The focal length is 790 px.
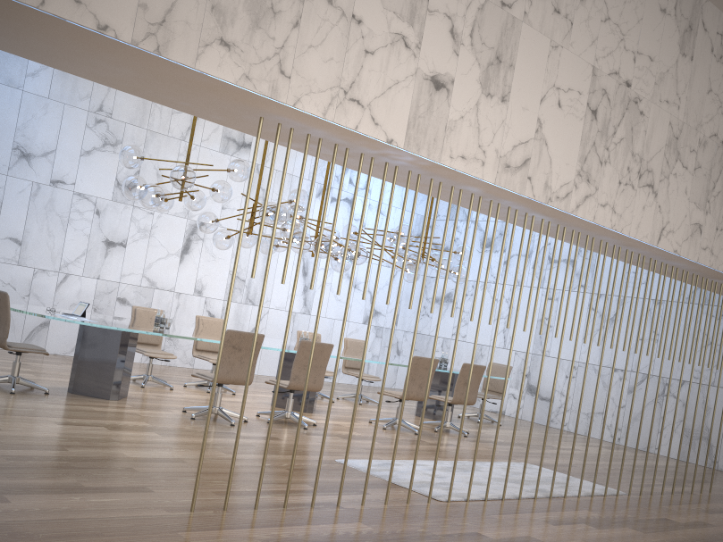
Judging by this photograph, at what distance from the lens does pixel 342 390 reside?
14.4 metres

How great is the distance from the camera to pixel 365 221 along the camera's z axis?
52.5ft

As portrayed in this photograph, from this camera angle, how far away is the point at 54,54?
4434 mm

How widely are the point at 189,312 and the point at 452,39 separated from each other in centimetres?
889

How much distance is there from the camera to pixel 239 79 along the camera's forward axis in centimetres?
444

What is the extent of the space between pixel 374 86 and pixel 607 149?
277cm

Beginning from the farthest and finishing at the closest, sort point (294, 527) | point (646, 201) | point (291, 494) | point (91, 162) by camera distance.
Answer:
point (91, 162), point (646, 201), point (291, 494), point (294, 527)

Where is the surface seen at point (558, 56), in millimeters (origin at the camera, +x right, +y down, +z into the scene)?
(1558, -1701, 6422)

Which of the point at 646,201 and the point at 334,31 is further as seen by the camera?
the point at 646,201

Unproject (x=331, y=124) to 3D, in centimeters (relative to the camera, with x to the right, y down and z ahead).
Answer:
(-19, -92, 499)

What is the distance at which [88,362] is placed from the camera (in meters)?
8.45

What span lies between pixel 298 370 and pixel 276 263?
588 centimetres

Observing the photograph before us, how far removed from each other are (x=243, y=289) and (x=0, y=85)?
519cm

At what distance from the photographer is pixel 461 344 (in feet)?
53.3

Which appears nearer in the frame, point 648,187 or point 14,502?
point 14,502

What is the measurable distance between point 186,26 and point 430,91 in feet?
6.21

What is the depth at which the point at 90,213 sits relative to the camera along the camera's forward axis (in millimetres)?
12119

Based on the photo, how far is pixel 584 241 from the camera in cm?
817

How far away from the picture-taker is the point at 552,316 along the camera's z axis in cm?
1482

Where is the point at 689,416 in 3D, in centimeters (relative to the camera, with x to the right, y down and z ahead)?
(518, 231, 1270)

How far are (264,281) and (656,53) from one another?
459cm

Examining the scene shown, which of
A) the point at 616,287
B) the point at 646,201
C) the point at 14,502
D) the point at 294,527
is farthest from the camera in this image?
the point at 616,287

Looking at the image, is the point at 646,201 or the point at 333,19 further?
the point at 646,201
